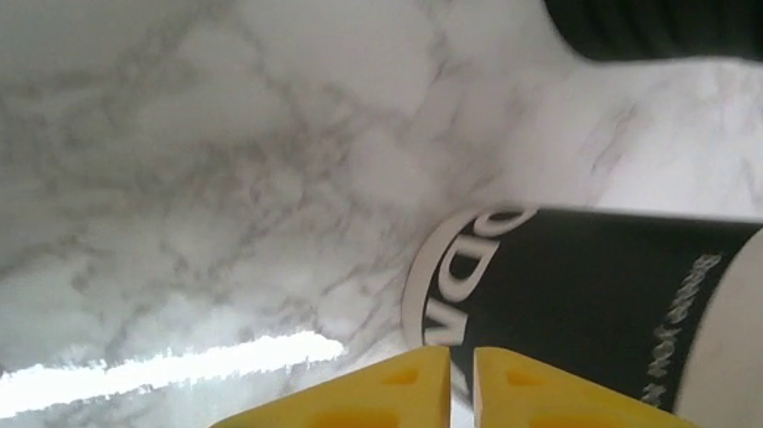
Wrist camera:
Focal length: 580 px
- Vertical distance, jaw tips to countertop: 7.1 centimetres
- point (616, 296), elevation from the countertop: 7.3 centimetres
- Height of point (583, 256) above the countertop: 5.9 centimetres
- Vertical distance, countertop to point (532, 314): 5.3 centimetres
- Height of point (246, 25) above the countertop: 0.0 centimetres
